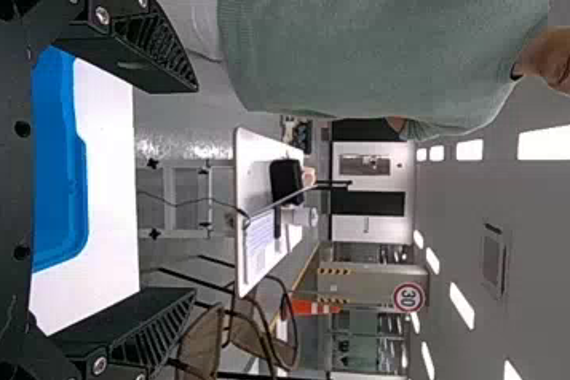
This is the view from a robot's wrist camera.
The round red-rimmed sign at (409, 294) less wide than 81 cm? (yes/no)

yes

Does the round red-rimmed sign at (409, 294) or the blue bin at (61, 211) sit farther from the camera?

round red-rimmed sign

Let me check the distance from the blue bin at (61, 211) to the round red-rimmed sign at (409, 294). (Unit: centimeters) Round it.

498

